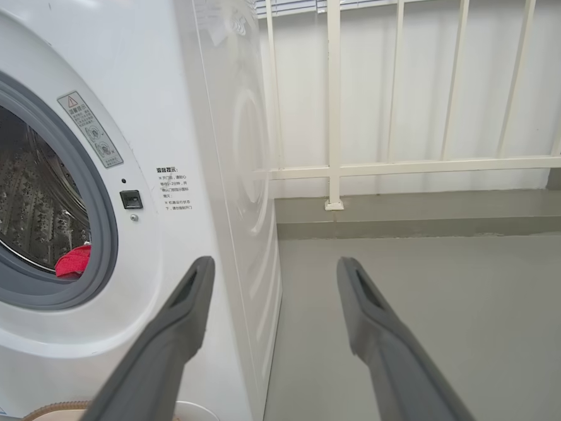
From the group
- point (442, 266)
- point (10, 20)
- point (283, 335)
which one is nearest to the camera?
point (10, 20)

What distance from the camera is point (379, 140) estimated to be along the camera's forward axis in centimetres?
128.8

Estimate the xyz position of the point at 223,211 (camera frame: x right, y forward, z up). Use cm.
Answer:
(-6.8, 36.0, -0.2)

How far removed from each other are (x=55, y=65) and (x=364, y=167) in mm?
1099

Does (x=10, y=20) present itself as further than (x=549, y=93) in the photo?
No

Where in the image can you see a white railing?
(431, 166)

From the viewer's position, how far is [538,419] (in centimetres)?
51.9

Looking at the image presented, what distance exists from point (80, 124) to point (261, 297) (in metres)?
0.403

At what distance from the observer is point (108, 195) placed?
1.149 feet

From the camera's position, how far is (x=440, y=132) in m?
1.240

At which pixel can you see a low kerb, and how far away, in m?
(462,216), 1.142 m

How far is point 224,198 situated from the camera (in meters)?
0.372

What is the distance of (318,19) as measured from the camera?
1.163 metres

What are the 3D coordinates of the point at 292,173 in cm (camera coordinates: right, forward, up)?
(4.5, 129.2, 15.1)

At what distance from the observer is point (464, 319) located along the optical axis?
771 millimetres

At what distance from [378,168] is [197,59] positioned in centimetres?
105.1

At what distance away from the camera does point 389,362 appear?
0.069m

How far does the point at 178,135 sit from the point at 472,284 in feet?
3.037

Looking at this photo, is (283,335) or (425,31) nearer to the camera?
(283,335)
